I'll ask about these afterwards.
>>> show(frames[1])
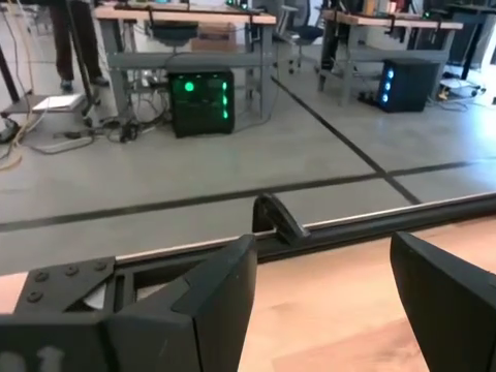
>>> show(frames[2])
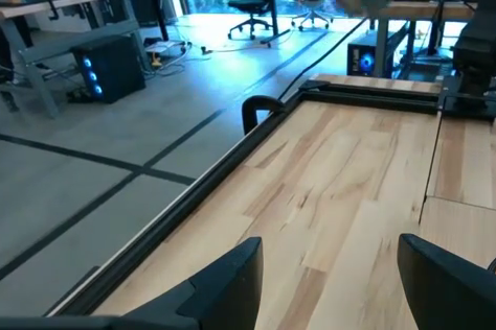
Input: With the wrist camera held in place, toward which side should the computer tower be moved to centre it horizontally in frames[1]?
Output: Left
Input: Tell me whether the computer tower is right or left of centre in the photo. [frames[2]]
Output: Left
